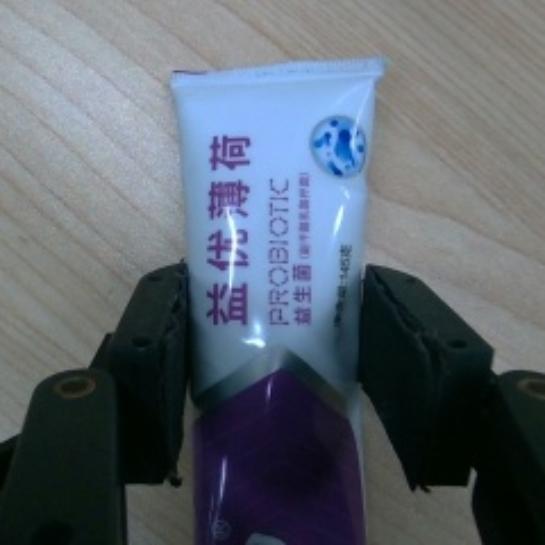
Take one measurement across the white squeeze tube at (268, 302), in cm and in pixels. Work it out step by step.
Real span ≈ 3.0 cm
Endpoints: (189, 302), (359, 302)
Apparent span = 359 - 189 = 170 px
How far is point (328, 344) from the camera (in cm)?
8.3
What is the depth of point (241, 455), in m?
0.077
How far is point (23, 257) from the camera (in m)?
0.112
